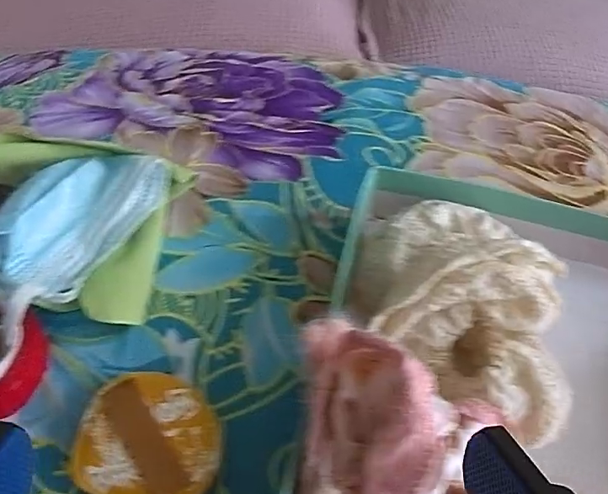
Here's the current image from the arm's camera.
How far apart are the shallow box near (571, 229) and the spot at (295, 324) in real space, point to point?
Estimated: 0.141 meters.

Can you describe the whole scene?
A colourful floral fabric with purple and beige flowers on a teal background is spread out, with pinkish textured cushions or upholstery behind it. On the right, a shallow box with a pale green rim holds a ruffled cream fabric item, with a fuzzy pink one at its near edge. On the left are a light blue face mask on something lime green, part of a red item, and a round yellow-orange object with a brown stripe.

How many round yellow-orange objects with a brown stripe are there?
There is one.

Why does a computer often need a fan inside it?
A fan moves hot air away from the parts so they don't overheat.

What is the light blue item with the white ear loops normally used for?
Covering the nose and mouth.

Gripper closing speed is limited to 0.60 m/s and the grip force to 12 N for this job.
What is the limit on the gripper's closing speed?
The gripper's closing speed is limited to 0.60 m/s.

What distance is the spot at (295, 324) from the camera at?
It's roughly 0.210 meters from the lens.

